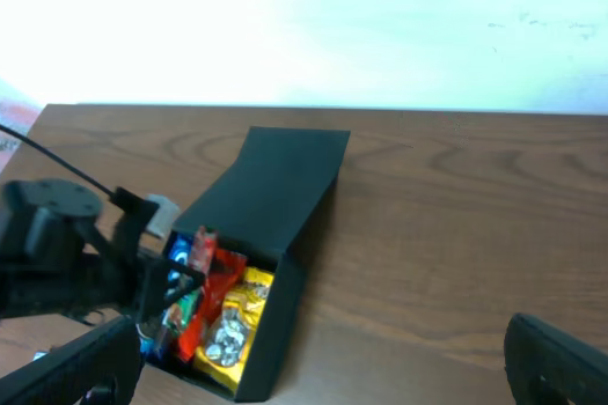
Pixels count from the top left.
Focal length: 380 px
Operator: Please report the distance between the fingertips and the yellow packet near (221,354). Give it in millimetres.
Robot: Looks like 432 millimetres.
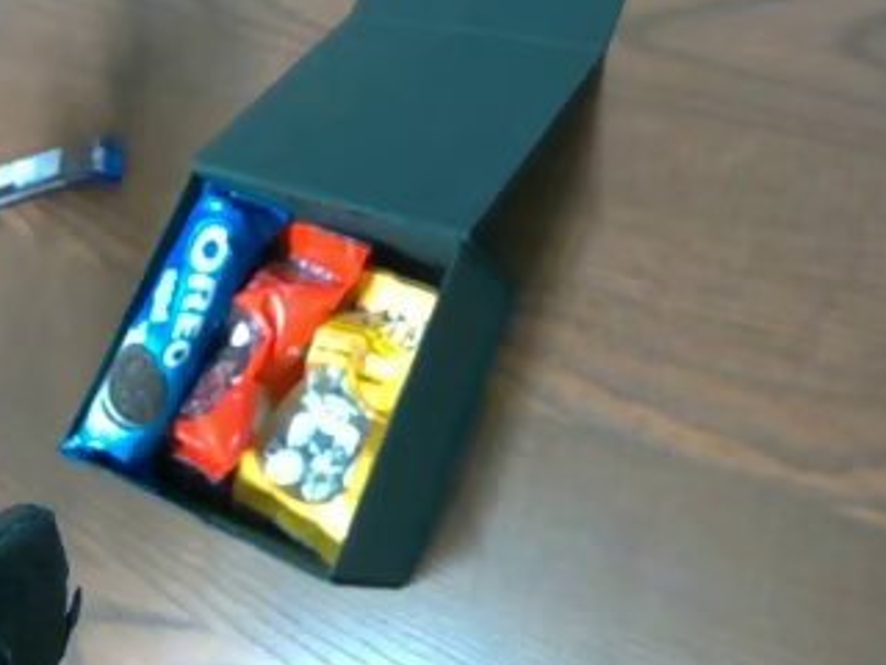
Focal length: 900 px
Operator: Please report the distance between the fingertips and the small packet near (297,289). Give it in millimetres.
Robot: Looks like 440 millimetres.
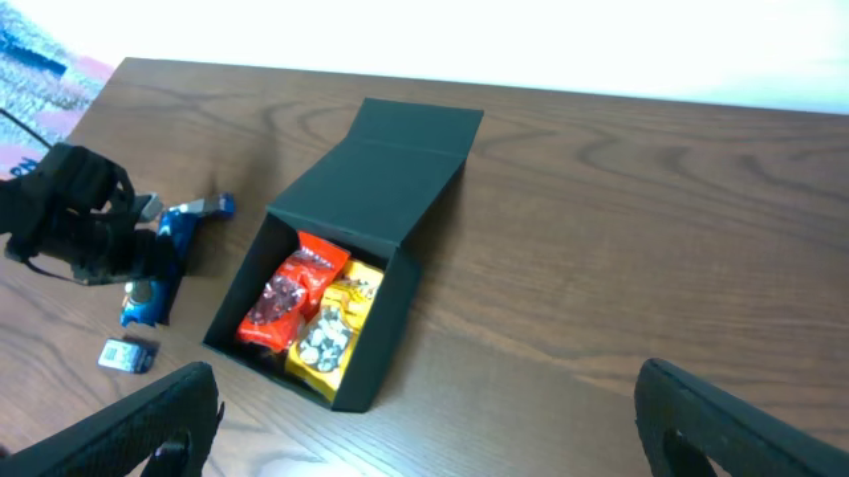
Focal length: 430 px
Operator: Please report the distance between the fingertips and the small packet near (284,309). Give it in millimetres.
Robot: Looks like 440 millimetres.
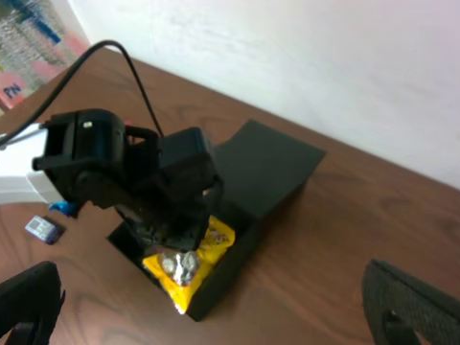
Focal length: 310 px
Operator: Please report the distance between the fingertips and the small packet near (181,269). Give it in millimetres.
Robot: Looks like 399 millimetres.
